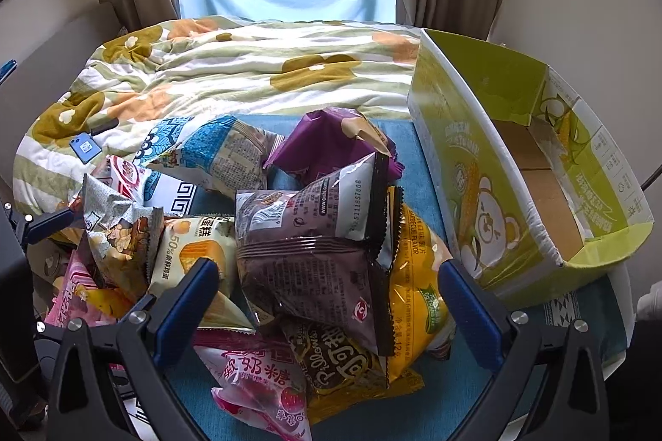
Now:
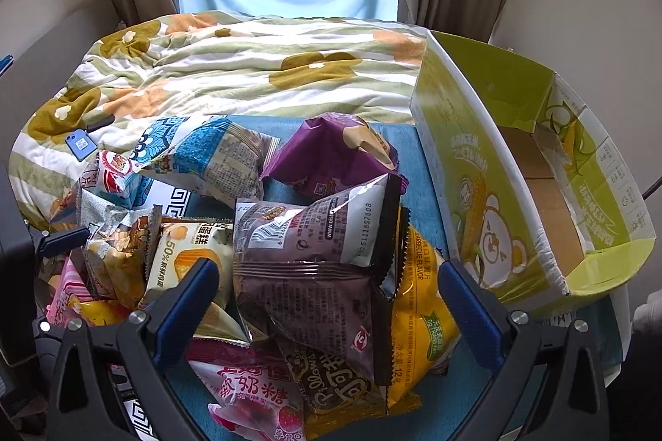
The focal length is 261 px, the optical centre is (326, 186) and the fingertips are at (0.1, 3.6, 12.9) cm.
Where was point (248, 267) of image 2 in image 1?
[250, 249]
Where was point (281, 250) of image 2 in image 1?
[279, 228]
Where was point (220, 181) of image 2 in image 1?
[225, 175]
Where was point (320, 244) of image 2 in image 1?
[314, 219]
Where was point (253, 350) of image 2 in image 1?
[257, 336]
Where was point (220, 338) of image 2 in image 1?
[225, 327]
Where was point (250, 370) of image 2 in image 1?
[253, 352]
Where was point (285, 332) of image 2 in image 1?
[288, 307]
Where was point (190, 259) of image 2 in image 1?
[194, 251]
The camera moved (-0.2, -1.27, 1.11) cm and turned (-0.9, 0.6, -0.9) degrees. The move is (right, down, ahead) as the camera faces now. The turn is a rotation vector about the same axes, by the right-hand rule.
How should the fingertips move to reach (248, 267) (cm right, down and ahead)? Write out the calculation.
Same point in image 1: (250, 249)
Lens distortion: too large to triangulate
Estimated depth ~ 12.6 cm
Right of the camera ~ -4.0 cm
Down from the camera ~ 4.2 cm
Offset = (right, down, depth) - fingertips = (-4.0, 4.2, 12.6) - (0.1, 3.6, 12.9) = (-4.1, 0.6, -0.3) cm
If I closed now, would that point be between the fingertips? maybe
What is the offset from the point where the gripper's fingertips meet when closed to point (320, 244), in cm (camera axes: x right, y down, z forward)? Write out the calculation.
Same point in image 1: (314, 219)
Lens distortion: small
Without the rotation = (314, 219) rotated by (0.9, -0.6, 0.9) degrees = (311, 215)
Shift in y = 215 - 244 = -29 px
Pixels from centre = 215 - 186 = 29 px
Depth = (focal length * move down - pixels from centre * move ahead) / shift = (261 * (-1.27) - 29 * 1.11) / (-29) = (-331.47 - 32.19) / (-29) = -363.66 / (-29) = 12.5 cm
Right of the camera = (x - centre x) * depth / focal length = (320 - 326) * 12.5 / 261 = -0.3 cm
Down from the camera = (y - centre y) * depth / focal length = (244 - 186) * 12.5 / 261 = 2.8 cm
Offset = (right, down, depth) - fingertips = (-0.3, 2.8, 12.5) - (0.1, 3.6, 12.9) = (-0.4, -0.8, -0.4) cm
If I closed now, would that point be between the fingertips? yes
